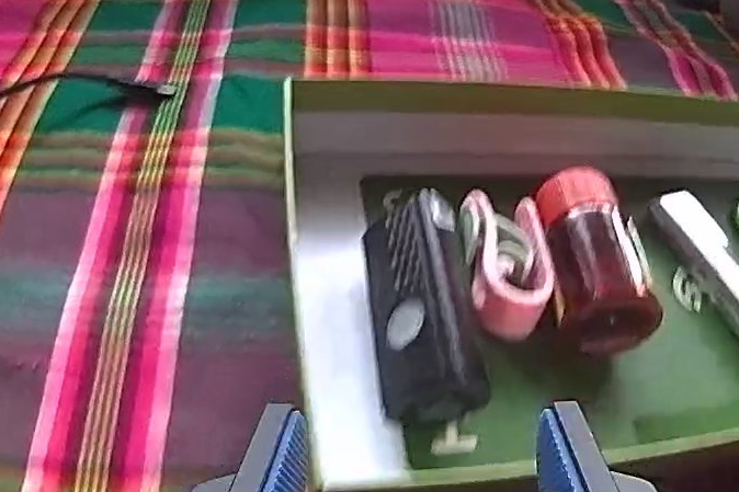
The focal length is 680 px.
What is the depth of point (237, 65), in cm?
28.2
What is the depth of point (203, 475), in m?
0.163
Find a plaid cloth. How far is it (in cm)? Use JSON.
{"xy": [55, 335], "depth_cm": 18.3}
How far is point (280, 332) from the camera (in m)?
0.197
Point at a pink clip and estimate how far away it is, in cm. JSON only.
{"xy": [506, 306], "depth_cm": 19.6}
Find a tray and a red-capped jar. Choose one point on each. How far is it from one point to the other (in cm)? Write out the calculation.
Tray: at (689, 395), depth ≈ 20.1 cm
Red-capped jar: at (603, 300), depth ≈ 18.7 cm
Offset across the image ≈ 4.7 cm
Depth offset = 20.1 - 18.7 = 1.4 cm
Total distance = √(offset across the image² + depth offset²) = √(4.7² + 1.4²) = 4.9 cm
